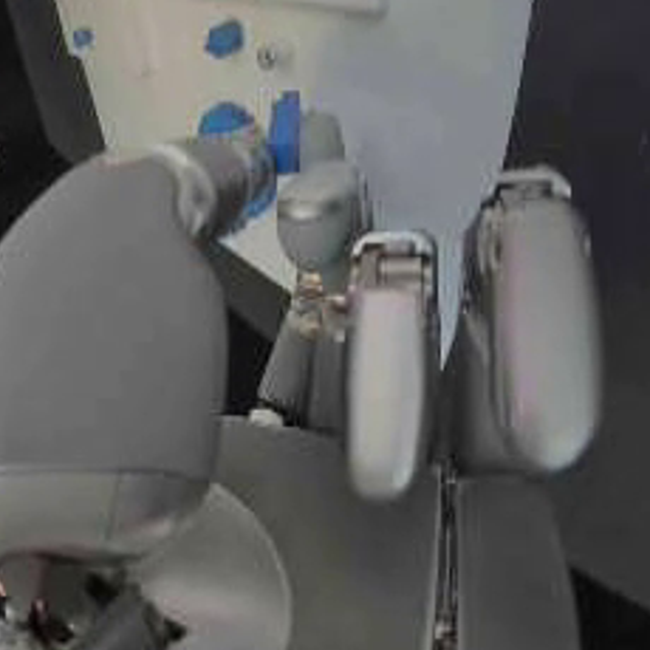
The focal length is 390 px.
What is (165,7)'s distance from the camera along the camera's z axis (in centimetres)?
18.5

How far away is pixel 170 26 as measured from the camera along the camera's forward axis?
194 millimetres

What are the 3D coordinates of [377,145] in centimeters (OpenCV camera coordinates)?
(2.5, -6.2, 16.2)

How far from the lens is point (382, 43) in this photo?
13.0 cm

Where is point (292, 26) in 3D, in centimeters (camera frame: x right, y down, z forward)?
(-1.1, -10.5, 14.8)

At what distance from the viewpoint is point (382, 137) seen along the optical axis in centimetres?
15.8

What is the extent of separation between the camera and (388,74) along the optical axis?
137 millimetres

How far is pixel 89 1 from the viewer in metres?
0.216

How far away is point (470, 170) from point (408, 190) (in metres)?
0.031

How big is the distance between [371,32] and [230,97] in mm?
105

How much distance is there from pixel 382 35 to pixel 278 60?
0.167 feet

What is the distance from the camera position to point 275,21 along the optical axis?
0.151m

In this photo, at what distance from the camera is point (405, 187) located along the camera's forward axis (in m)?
0.166

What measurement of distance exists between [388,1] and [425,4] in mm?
14

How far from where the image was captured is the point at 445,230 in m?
0.166

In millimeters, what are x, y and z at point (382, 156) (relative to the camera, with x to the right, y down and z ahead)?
(27, -58, 164)
